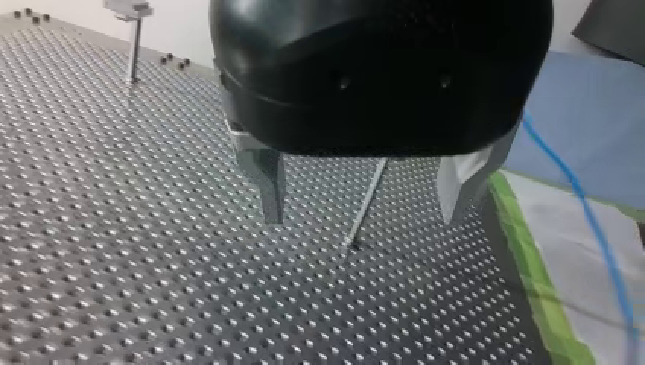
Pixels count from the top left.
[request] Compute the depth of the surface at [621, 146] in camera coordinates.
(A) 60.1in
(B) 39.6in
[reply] B
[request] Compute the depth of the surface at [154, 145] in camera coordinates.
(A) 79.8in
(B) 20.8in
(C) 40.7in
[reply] B
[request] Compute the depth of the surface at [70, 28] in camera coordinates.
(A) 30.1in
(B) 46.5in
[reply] A
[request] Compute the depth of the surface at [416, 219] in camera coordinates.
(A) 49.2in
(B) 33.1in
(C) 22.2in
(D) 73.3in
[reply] C
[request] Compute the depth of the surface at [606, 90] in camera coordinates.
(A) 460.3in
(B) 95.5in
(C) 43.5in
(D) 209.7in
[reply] C
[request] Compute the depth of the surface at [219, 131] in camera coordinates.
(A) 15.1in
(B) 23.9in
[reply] B
